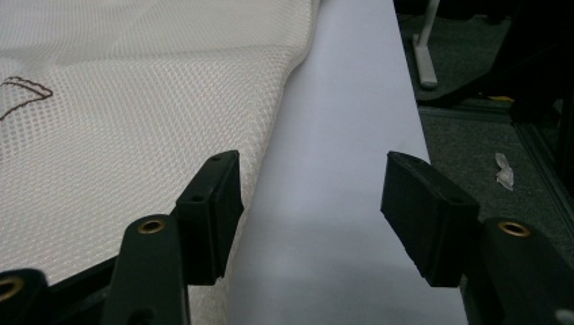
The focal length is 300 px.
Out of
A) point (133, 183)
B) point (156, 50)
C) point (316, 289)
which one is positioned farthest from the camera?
point (156, 50)

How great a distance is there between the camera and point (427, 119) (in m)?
1.155

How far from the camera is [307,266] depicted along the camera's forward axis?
0.125 m

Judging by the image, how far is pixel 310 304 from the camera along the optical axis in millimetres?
115

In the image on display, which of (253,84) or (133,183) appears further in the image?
(253,84)

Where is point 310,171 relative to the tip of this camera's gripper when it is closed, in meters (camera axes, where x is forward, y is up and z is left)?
(0.048, 0.002, -0.004)

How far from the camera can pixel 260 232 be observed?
0.450 ft

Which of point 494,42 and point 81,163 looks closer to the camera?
point 81,163

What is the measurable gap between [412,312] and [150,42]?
0.953 feet

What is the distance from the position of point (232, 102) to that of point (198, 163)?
0.052 m

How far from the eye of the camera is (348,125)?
0.183 m

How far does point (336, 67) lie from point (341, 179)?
0.110 meters

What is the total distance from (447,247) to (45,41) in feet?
1.211

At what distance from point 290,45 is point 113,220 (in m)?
0.186

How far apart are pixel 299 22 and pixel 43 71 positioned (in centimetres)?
21.3

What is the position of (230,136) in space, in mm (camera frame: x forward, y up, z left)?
(178, 16, 34)

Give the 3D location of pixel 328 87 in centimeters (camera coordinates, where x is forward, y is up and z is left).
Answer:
(21.0, 5.3, -3.0)

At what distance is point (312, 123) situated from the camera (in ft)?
0.608

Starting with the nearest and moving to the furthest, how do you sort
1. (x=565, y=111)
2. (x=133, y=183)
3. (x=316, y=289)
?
(x=316, y=289), (x=133, y=183), (x=565, y=111)

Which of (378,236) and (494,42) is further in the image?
(494,42)

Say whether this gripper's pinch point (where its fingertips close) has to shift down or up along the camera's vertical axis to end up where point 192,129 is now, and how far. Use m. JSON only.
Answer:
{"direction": "up", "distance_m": 0.027}

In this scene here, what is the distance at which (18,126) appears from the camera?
0.188 metres

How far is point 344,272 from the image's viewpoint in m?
0.123

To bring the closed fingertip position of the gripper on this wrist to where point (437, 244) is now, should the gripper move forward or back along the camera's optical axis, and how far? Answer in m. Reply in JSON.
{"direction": "back", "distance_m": 0.040}

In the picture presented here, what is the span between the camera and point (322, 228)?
0.449 ft

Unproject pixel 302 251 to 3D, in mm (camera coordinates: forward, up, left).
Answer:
(130, -39, -7)

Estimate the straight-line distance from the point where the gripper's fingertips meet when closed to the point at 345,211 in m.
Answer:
0.040
